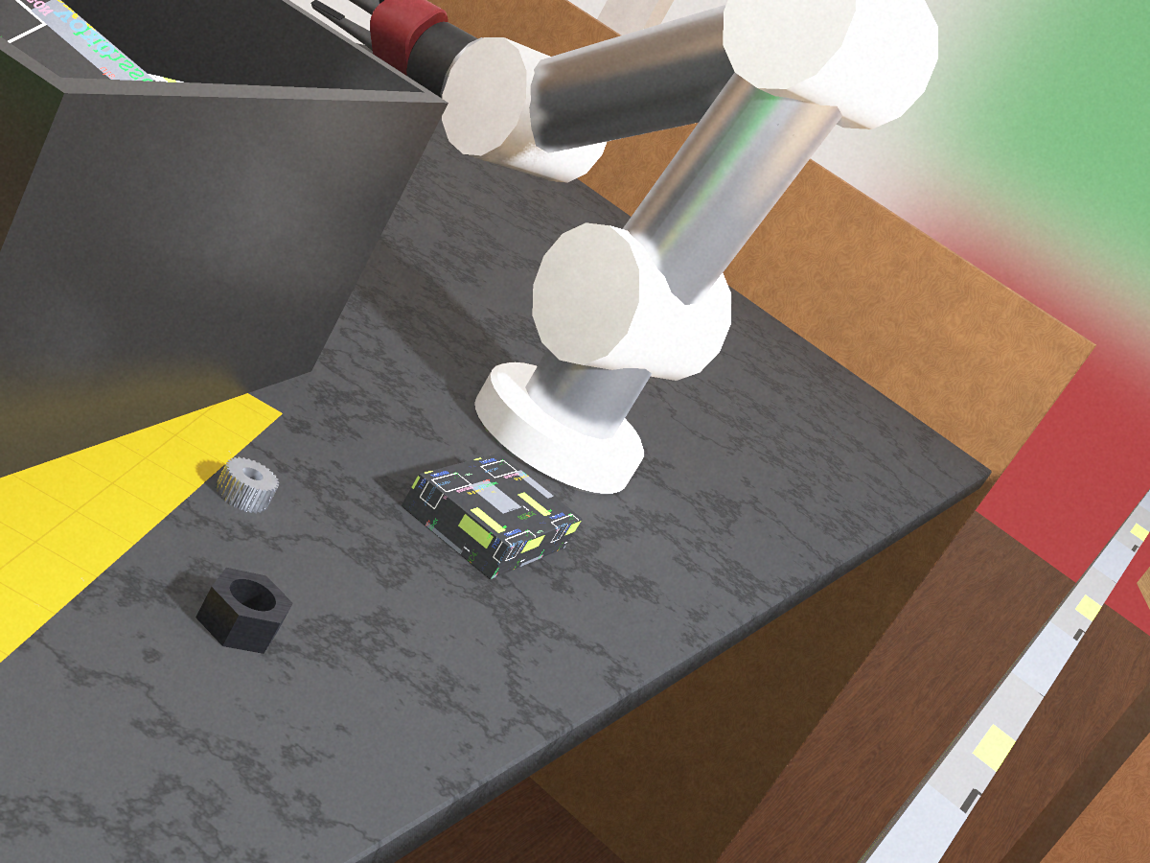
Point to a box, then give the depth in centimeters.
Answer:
(491,513), 91.5 centimeters

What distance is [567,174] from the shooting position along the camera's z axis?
131.8 cm

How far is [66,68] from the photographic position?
742 mm

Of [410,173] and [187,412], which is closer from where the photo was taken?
[187,412]

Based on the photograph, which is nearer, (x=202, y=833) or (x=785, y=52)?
(x=202, y=833)

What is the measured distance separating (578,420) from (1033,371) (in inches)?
36.54

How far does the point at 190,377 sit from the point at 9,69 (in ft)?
0.949

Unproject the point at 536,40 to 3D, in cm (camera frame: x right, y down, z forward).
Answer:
(-5.7, -57.7, 209.2)

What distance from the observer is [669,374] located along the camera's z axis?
1115 millimetres

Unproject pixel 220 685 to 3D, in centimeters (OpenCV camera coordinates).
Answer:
(-16.8, 12.1, 67.4)

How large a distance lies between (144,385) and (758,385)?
93.2 centimetres

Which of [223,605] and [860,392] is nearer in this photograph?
[223,605]

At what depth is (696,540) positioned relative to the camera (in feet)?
3.706

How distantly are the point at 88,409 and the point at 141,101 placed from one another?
0.200 m

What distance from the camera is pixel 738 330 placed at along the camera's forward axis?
1.795 m

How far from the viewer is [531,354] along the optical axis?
4.297 ft

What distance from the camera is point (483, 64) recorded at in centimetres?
125.5

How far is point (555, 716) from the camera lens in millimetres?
801
